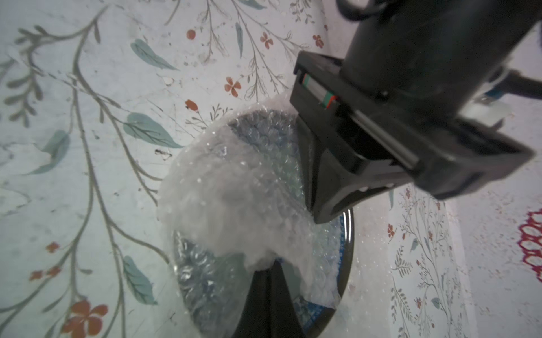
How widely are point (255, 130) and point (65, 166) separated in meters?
0.109

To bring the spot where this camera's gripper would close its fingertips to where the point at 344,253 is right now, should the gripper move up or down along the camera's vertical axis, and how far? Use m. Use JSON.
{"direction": "down", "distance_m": 0.028}

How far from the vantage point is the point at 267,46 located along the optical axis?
0.575 feet

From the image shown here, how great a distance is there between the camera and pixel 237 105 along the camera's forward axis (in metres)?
0.148

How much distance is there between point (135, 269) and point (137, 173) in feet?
0.155

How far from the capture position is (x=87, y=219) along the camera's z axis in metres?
0.091

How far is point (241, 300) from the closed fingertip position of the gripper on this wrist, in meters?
0.041

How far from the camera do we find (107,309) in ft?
0.298

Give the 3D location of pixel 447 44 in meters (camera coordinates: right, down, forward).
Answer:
(0.063, -0.040, 0.067)

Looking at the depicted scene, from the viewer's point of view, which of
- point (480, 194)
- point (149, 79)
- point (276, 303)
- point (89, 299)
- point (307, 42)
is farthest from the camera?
point (480, 194)

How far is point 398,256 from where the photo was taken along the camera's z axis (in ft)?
0.813

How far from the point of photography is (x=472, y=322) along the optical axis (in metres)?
0.365

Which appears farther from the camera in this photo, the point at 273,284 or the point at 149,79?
the point at 149,79

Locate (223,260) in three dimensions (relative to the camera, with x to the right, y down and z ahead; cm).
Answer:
(-2.8, 5.6, 11.9)

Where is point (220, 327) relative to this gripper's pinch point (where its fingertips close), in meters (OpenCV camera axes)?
(-0.029, 0.040, 0.018)

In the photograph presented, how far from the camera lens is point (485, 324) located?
14.33 inches

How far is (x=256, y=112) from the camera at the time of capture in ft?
0.506

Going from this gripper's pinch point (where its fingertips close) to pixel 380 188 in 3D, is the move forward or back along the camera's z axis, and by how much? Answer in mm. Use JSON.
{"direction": "forward", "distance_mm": 22}

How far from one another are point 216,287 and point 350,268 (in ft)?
0.432

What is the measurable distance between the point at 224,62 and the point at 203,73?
0.021m

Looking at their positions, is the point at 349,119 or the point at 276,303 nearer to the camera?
the point at 276,303

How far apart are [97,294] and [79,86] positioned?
97 millimetres

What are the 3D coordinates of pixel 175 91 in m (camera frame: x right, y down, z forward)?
(-0.061, -0.045, 0.123)

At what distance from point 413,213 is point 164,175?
0.344 meters

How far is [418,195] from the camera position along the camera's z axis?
1.022ft

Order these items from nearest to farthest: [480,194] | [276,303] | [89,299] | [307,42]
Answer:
[276,303] → [89,299] → [307,42] → [480,194]

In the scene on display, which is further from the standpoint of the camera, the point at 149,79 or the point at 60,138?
the point at 149,79
